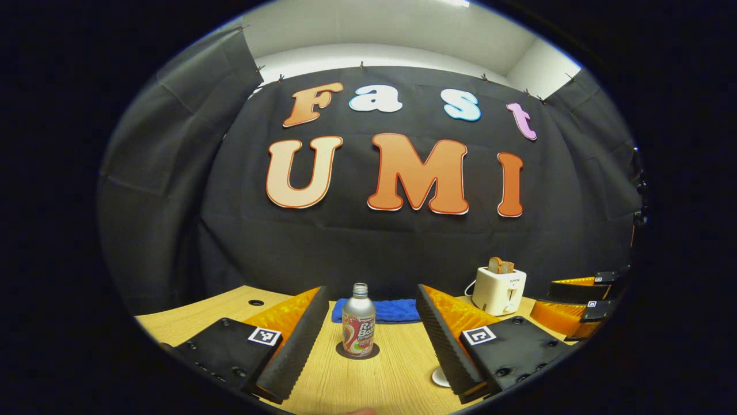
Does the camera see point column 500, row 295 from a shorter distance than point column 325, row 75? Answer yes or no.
yes
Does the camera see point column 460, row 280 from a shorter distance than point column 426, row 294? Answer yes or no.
no
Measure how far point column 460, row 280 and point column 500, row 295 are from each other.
21.4 cm
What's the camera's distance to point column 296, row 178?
64.1 cm
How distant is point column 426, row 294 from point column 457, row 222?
55.0 cm
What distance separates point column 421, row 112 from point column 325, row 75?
60.6 cm
